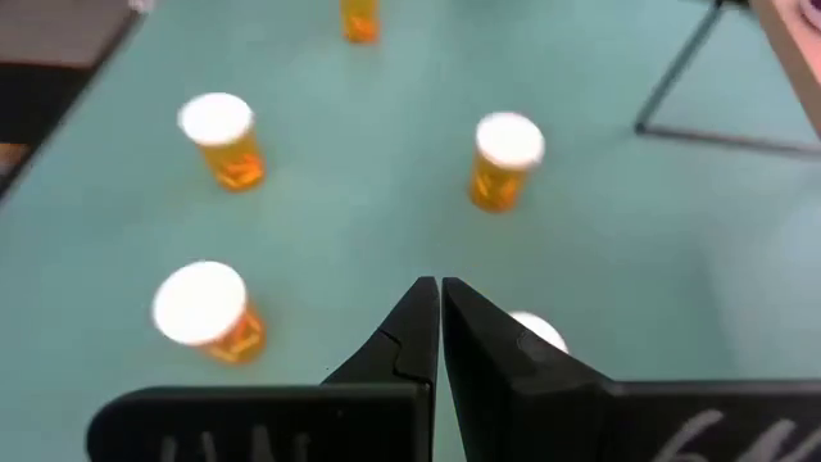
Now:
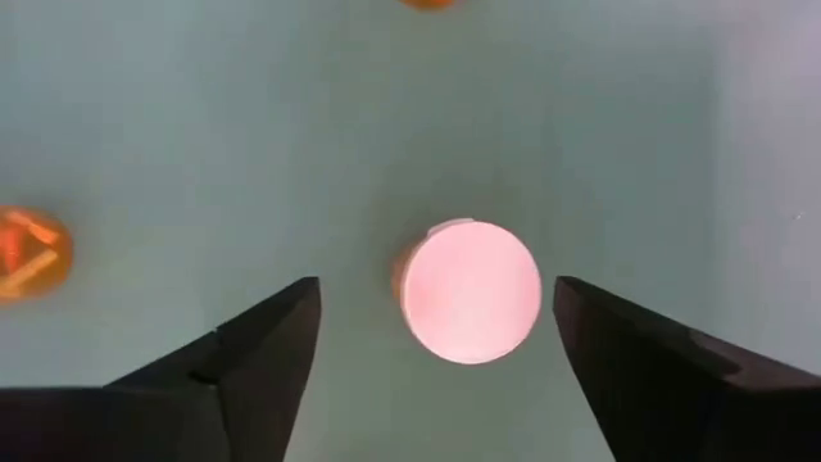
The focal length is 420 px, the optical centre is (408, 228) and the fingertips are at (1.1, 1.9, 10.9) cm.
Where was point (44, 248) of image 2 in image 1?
[253, 333]
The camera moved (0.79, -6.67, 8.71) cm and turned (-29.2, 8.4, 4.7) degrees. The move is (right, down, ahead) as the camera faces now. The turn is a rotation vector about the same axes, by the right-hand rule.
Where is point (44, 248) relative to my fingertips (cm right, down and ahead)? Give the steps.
In image 1: (253, 333)
Lens distortion: small
Without the rotation = (253, 333) rotated by (29.2, -8.4, -4.7) degrees = (179, 130)
Disparity in x = 179 - 44 = 135 px
Pixels from centre = 179 - 408 = -229 px
Depth = (focal length * move right - pixels from centre * move ahead) / disparity = (420 * 0.79 - (-229) * 8.71) / 135 = (331.8 - (-1994.59)) / 135 = 2326.39 / 135 = 17.2 cm
Right of the camera: about -15.2 cm
Down from the camera: about 0.8 cm
From the fingertips = (right, down, depth) - fingertips = (-15.2, 0.8, 17.2) - (1.1, 1.9, 10.9) = (-16.3, -1.1, 6.3) cm
Between the fingers? no
